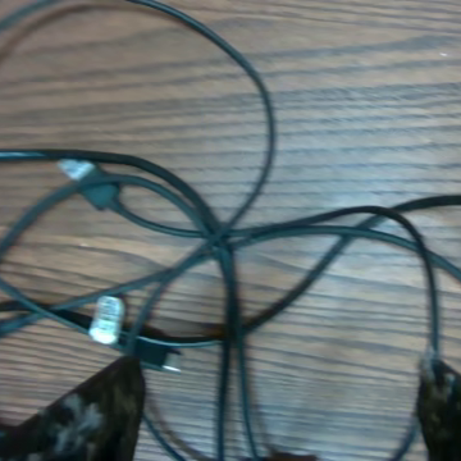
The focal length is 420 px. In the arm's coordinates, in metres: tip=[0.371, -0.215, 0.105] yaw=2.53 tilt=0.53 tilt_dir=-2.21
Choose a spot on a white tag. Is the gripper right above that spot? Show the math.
White tag: pixel (105, 331)
Spot straight below the gripper: (277, 317)
Gap right in the picture ~ -0.079 m
Gap up in the picture ~ -0.006 m
Picture right, in the arm's axes = (cos(yaw), sin(yaw)) = (cos(2.53), sin(2.53)) = (-0.819, 0.574)
Picture up, in the arm's axes = (-sin(yaw), cos(yaw)) = (-0.574, -0.819)
Move = gap right * picture right + gap up * picture up = -0.079 * (-0.819, 0.574) + (-0.006) * (-0.574, -0.819) = (0.068, -0.040) m
Goal = tip + move = (0.371, -0.215) + (0.068, -0.040) = (0.439, -0.255) m
Distance to move = sqrt(0.068**2 + (-0.040)**2) = 0.079 m
Lined up (within 0.02 m)? 0.079 >= 0.02, so no
